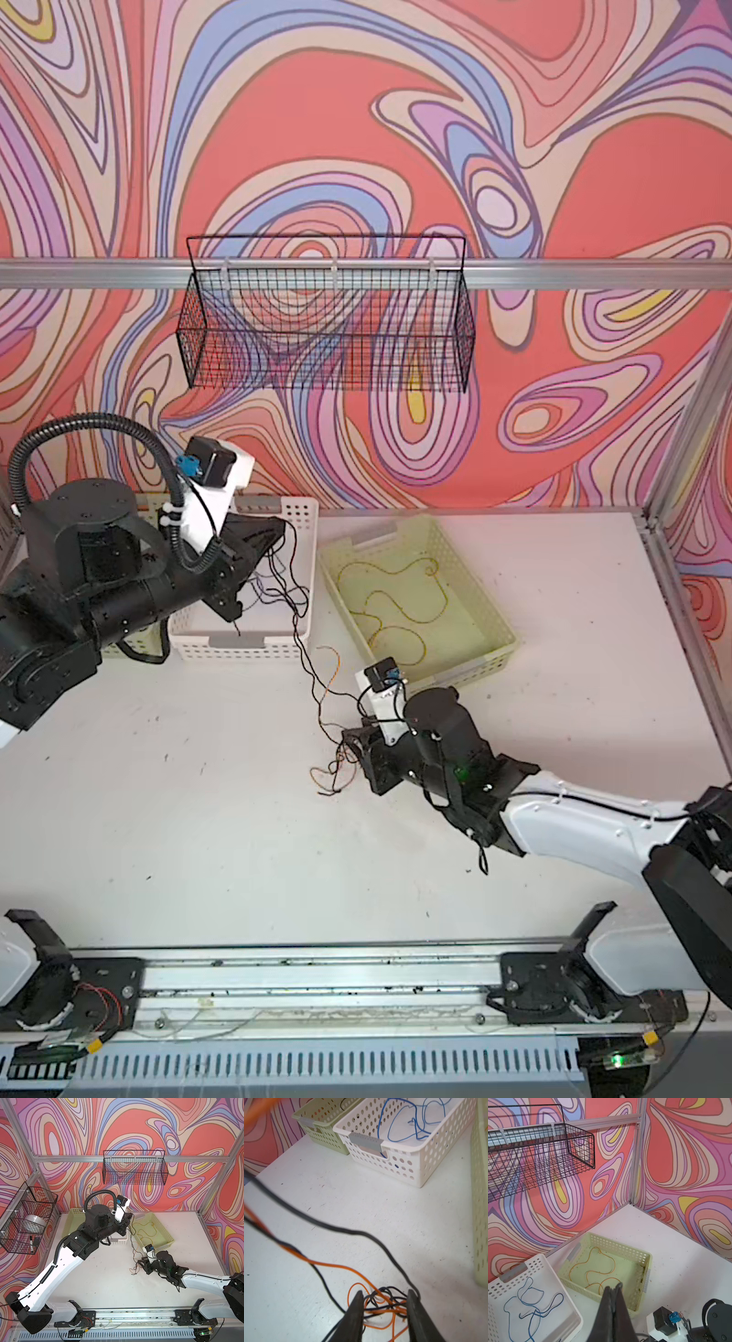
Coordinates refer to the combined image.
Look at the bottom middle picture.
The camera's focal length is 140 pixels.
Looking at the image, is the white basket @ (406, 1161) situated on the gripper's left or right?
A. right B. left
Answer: A
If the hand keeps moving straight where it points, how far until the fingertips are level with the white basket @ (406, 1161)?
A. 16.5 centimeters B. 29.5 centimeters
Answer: A
